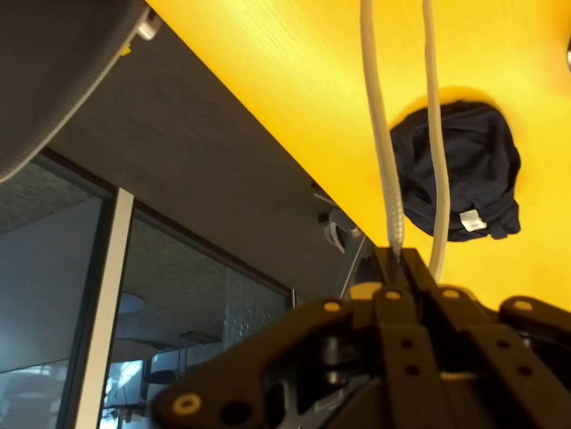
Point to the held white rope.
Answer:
(379, 122)

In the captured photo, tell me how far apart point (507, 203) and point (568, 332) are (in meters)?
0.590

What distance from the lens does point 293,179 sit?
2.418 meters

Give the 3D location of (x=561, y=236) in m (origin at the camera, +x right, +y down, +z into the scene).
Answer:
(0.619, 0.050, 0.938)

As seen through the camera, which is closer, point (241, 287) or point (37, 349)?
point (37, 349)

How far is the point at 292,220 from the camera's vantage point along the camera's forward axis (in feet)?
9.282

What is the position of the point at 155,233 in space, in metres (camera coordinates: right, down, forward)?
(-0.782, 0.118, 2.709)

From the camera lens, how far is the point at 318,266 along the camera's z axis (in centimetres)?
351.4

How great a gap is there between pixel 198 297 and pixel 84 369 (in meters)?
1.465

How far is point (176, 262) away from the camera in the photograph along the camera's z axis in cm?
302.3

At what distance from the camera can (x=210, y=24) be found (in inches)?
18.80

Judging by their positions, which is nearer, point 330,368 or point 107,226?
point 330,368

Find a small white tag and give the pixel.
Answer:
(473,220)

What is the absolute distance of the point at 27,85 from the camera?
0.411m

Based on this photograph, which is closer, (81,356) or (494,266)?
(494,266)

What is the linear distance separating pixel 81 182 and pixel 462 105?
6.888 ft

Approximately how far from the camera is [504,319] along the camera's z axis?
0.115 m

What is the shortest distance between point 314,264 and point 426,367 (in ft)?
11.159

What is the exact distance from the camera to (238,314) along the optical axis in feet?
11.066
